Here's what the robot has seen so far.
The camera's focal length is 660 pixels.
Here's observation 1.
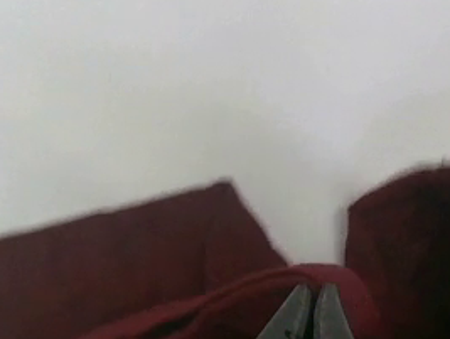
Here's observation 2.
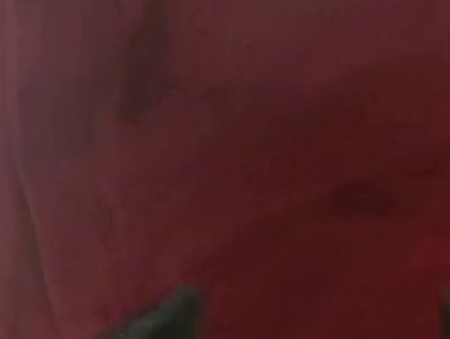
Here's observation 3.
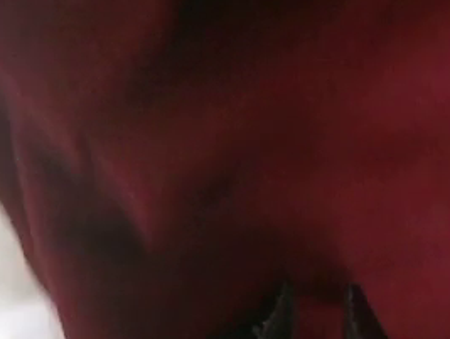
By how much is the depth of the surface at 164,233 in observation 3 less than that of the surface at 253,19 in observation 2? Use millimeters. 71 millimetres
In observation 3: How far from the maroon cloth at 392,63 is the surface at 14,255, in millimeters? 82 millimetres
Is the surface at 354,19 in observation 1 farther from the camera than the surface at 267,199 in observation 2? Yep
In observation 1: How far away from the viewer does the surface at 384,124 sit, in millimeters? 563 millimetres
